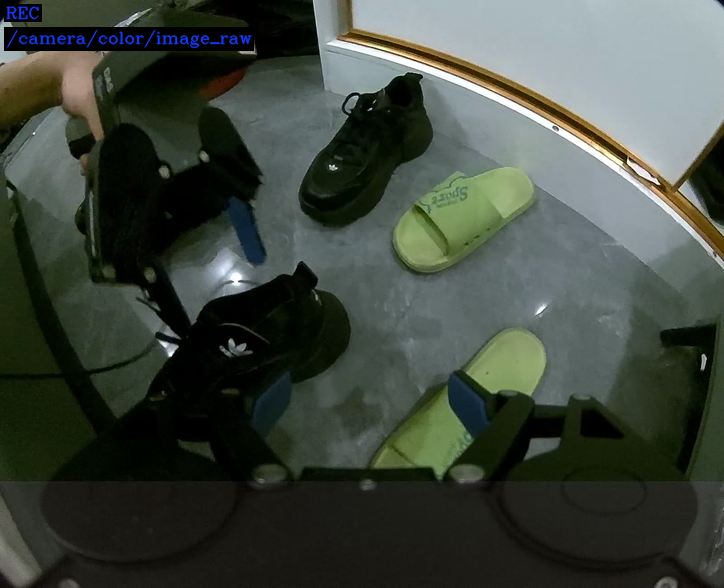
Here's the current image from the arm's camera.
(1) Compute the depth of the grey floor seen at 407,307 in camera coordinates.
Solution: 409 mm.
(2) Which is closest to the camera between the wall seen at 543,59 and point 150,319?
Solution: It's the wall seen at 543,59.
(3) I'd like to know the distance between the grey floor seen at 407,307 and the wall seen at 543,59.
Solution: Approximately 368 mm.
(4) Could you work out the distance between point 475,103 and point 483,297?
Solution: The distance is about 276 mm.
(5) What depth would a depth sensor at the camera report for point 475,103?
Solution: Roughly 397 mm from the viewpoint.
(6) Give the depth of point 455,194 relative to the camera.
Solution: Close to 395 mm.
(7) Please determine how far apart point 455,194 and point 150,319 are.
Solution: 455 mm
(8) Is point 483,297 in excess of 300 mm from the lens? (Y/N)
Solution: Y
